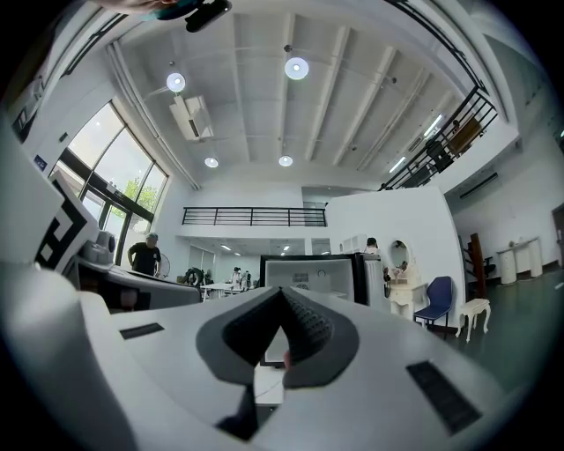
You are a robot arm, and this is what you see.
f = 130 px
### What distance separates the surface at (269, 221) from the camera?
Its depth is about 462.4 cm.

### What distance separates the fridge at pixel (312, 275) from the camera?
Its depth is about 70.2 cm.

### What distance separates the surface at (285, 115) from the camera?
Its depth is about 356.6 cm.

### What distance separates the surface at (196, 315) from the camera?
Its depth is about 5.4 cm.

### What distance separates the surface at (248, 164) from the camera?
Its depth is about 539.9 cm.

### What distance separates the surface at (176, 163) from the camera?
Its depth is about 353.6 cm.

